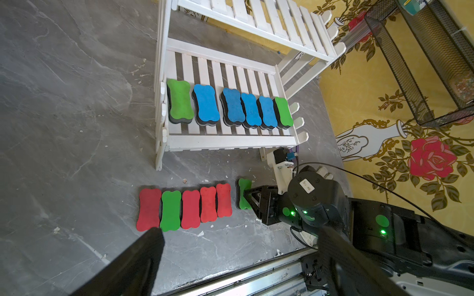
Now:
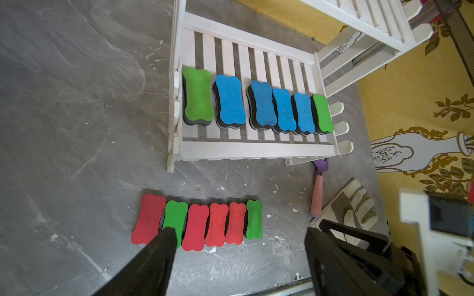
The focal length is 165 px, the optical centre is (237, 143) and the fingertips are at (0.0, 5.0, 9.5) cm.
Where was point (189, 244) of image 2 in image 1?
[187, 223]
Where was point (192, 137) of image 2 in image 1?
[177, 133]
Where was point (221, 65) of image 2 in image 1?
[198, 77]
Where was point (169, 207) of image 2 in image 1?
[165, 196]
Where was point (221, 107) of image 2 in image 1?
[199, 108]
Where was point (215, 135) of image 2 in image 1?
[195, 131]
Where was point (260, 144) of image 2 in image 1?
[232, 136]
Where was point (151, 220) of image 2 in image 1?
[150, 209]
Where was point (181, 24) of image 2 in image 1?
[165, 47]
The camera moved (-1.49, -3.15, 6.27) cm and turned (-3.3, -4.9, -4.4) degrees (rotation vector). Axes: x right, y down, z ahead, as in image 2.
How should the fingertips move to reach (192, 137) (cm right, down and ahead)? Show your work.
Same point in image 1: (177, 133)
Lens distortion: small
Corrected for the turn = (177, 133) rotated by (3.3, 4.9, 4.4) degrees = (193, 120)
Shift in y = 120 - 137 = -17 px
Pixels from centre = 120 - 143 = -23 px
Depth = (focal length × move down - pixels from centre × move ahead) / shift = (165 × (-3.15) - (-23) × 6.27) / (-17) = (-519.75 - (-144.21)) / (-17) = -375.54 / (-17) = 22.1 cm
Right of the camera = (x - centre x) × depth / focal length = (192 - 237) × 22.1 / 165 = -6.0 cm
Down from the camera = (y - centre y) × depth / focal length = (137 - 143) × 22.1 / 165 = -0.8 cm
Offset = (right, down, depth) - fingertips = (-6.0, -0.8, 22.1) - (0.0, 5.0, 9.5) = (-6.0, -5.8, 12.6) cm
Between the fingers? no
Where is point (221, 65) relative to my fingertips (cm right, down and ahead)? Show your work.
Same point in image 1: (198, 77)
Lens distortion: small
Corrected for the turn = (198, 77) rotated by (3.3, 4.9, 4.4) degrees = (217, 65)
Shift in x = 217 - 221 = -4 px, too small to triangulate
Estimated depth ≈ 27.6 cm
Right of the camera ≈ -2.8 cm
Down from the camera ≈ -12.3 cm
Offset = (right, down, depth) - fingertips = (-2.8, -12.3, 27.6) - (0.0, 5.0, 9.5) = (-2.8, -17.3, 18.1) cm
Between the fingers? no
